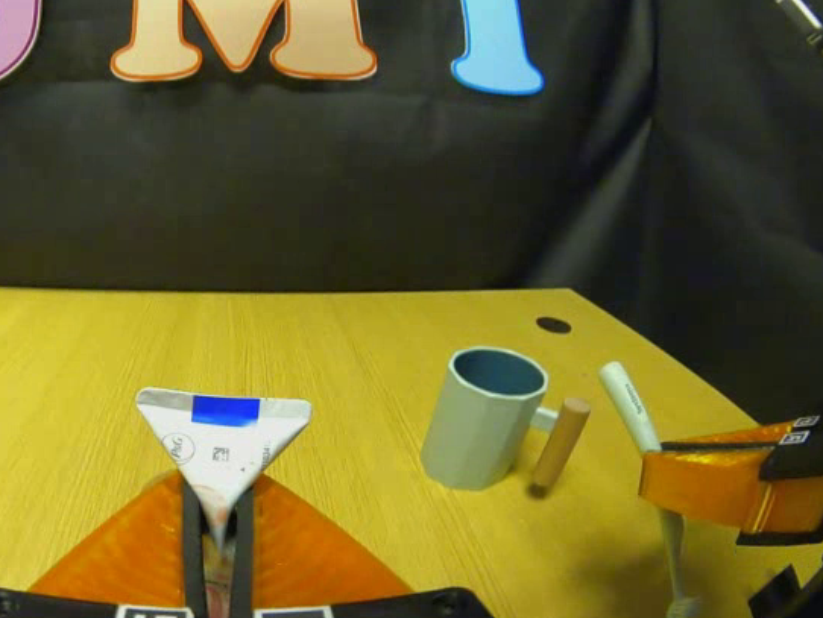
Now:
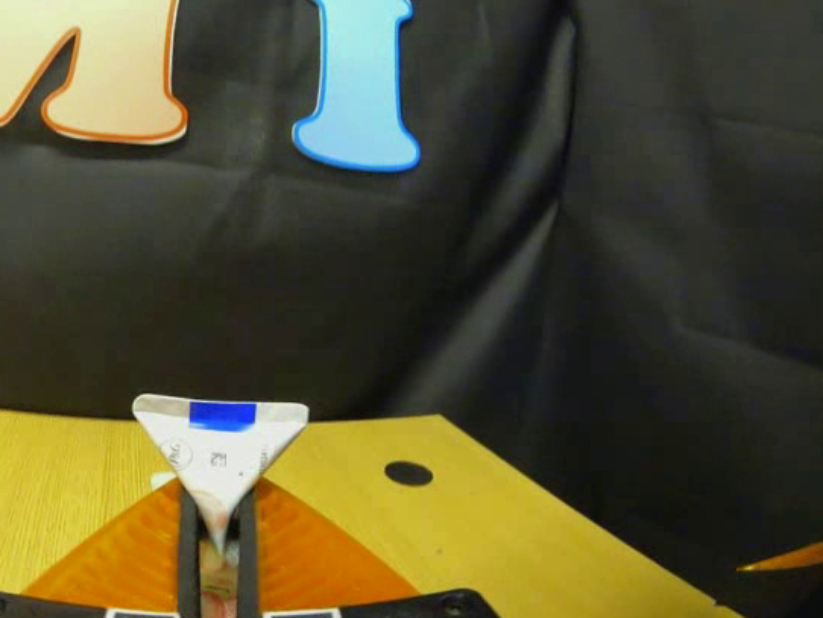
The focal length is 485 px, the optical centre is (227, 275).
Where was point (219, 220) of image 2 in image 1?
[408, 137]
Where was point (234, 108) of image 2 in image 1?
[406, 51]
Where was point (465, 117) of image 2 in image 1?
[574, 51]
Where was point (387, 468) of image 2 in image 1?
[538, 321]
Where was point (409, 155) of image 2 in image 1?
[536, 82]
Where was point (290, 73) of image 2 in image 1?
[443, 24]
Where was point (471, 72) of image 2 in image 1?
[573, 16]
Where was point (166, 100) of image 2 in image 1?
[359, 48]
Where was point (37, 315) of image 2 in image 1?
[281, 213]
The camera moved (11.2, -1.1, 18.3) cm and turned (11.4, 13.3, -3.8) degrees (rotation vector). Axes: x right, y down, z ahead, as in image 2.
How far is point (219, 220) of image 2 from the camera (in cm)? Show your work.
Match in image 1: (408, 137)
Lens distortion: too large to triangulate
Depth ~ 47.8 cm
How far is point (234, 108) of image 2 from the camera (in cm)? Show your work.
Match in image 1: (406, 51)
Lens distortion: too large to triangulate
Depth ~ 46.8 cm
